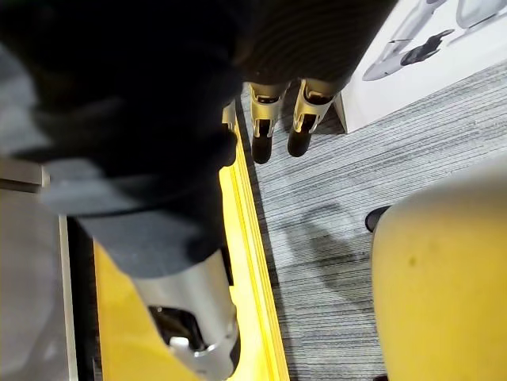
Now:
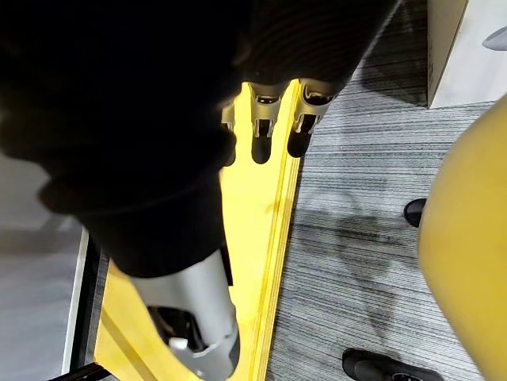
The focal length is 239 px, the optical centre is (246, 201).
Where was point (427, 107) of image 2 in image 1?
[345, 133]
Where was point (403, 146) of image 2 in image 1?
[340, 170]
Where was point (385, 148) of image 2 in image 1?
[326, 176]
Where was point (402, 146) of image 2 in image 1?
[340, 170]
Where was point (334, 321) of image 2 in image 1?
[350, 354]
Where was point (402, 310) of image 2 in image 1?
hidden
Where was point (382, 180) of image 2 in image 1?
[335, 204]
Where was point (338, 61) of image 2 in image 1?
on the gripper
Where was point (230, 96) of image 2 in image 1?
on the gripper
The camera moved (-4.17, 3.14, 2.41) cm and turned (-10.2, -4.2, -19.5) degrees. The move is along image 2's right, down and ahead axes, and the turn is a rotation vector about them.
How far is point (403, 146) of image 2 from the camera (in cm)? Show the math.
Match in image 1: (340, 170)
Lens distortion: small
Corrected for the turn = (340, 170) rotated by (10.2, 4.2, 19.5) degrees = (376, 163)
Parallax in x = 376 - 403 = -27 px
Pixels from centre = 376 - 246 = 130 px
Depth = (focal length * move right - pixels from centre * move ahead) / parallax = (239 * (-4.17) - 130 * 2.41) / (-27) = (-996.63 - 313.3) / (-27) = -1309.93 / (-27) = 48.5 cm
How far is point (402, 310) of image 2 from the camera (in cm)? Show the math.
Match in image 1: hidden, so can't triangulate
Depth by eye: about 47.5 cm
